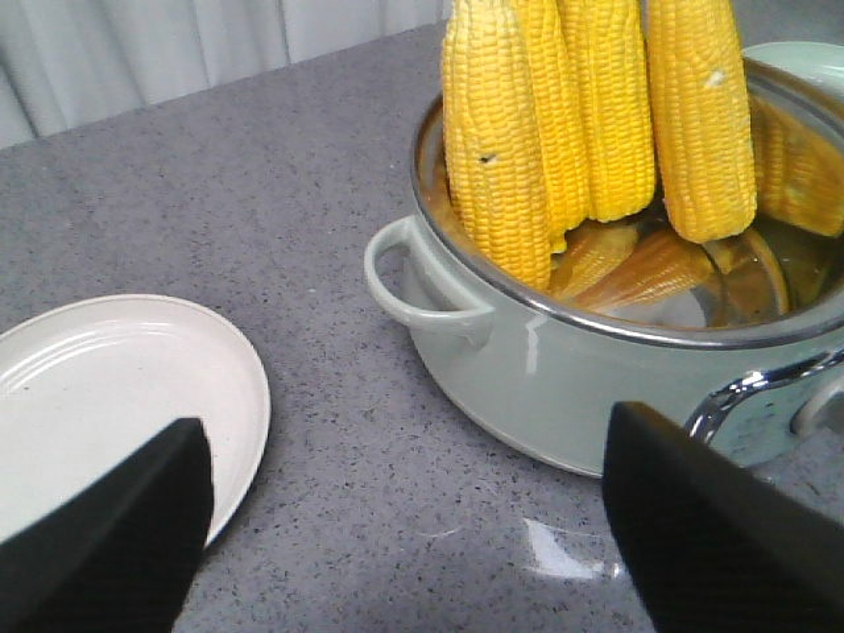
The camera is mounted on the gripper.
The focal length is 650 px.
Would rotating the camera to the left push the corn further from the centre of view? Format: JSON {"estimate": "yes"}
Should the operator aim the camera further right or left to frame the cream plate near column 98, row 372 in the middle? Format: JSON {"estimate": "left"}
Which side of the gripper, left or right, faces away from the corn in the camera image? Format: JSON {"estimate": "left"}
Swinging the camera left or right: which one points it more away from the cream plate near column 98, row 372? Format: JSON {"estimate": "right"}
